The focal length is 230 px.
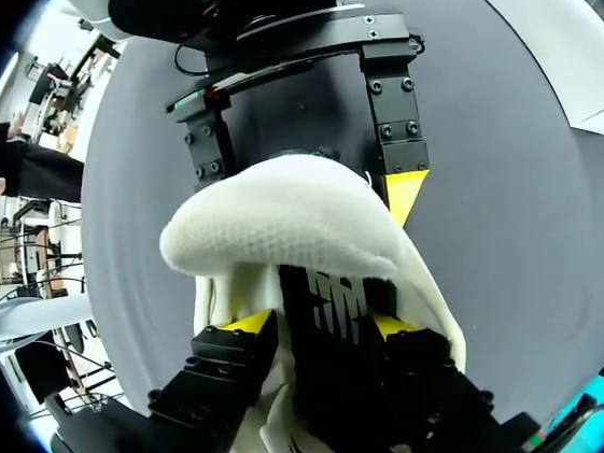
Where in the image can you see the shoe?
(284,222)

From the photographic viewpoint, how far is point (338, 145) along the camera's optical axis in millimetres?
144

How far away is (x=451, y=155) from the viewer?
0.126 metres

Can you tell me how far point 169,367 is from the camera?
17.8cm

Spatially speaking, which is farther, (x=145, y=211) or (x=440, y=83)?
(x=145, y=211)

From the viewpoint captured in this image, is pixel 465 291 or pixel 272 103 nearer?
pixel 465 291

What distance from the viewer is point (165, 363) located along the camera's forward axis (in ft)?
0.588

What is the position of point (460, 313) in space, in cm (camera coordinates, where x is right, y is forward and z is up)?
(10.9, 12.0, -6.1)

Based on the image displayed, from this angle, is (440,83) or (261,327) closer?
(261,327)

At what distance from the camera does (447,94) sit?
0.126 m

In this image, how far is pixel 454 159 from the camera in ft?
0.410

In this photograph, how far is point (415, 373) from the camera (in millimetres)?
56

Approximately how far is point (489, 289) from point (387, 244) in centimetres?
11.6

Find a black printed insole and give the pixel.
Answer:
(327, 297)

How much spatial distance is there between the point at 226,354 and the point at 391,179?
0.321 ft

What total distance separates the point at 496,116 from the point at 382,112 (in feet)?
0.433

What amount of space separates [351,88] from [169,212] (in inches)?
7.08

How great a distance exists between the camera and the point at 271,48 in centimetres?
7.5

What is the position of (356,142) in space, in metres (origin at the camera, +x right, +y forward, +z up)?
(0.036, 0.141, 0.056)
